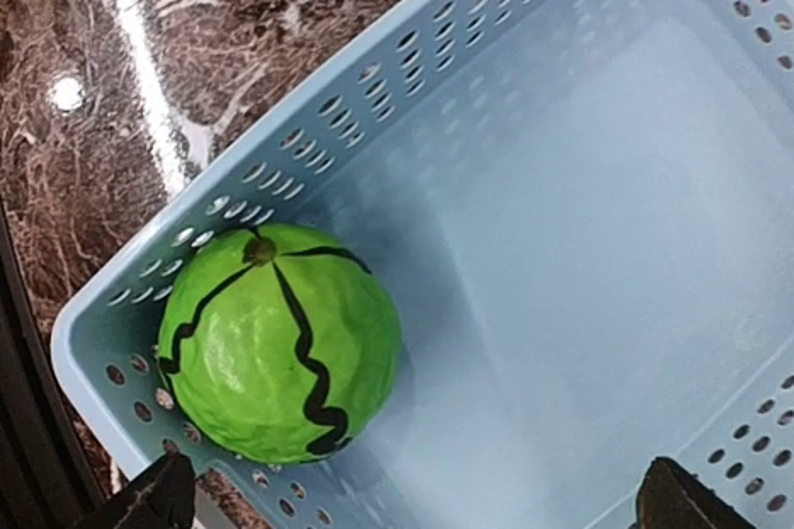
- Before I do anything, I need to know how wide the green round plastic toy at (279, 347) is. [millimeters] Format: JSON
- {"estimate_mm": 72}
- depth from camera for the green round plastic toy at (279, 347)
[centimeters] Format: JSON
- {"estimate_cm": 15.1}
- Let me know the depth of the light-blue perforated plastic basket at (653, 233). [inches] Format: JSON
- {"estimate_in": 9.1}
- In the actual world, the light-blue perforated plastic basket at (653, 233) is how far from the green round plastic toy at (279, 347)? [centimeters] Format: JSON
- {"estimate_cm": 16.0}
